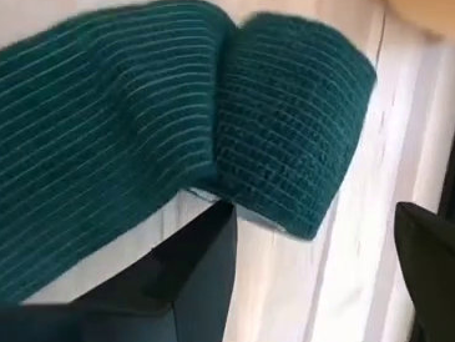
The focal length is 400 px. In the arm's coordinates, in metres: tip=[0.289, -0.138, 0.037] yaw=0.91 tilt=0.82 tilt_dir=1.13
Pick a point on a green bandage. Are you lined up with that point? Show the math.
Green bandage: at (289, 120)
Spot straight below the gripper: (296, 210)
Error right in the image ≈ 0.002 m
Error up in the image ≈ 0.025 m
Image right, in the arm's axes = (cos(yaw), sin(yaw)) = (cos(0.91), sin(0.91)) = (0.614, 0.790)
Image up, in the arm's axes = (-sin(yaw), cos(yaw)) = (-0.790, 0.614)
Move = error right * image right + error up * image up = 0.002 * (0.614, 0.790) + 0.025 * (-0.790, 0.614) = (-0.019, 0.017) m
Goal = tip + move = (0.289, -0.138) + (-0.019, 0.017) = (0.270, -0.121) m
Distance to move = sqrt((-0.019)^2 + 0.017^2) = 0.025 m
Lined up (within 0.02 m)? 0.025 >= 0.02, so no
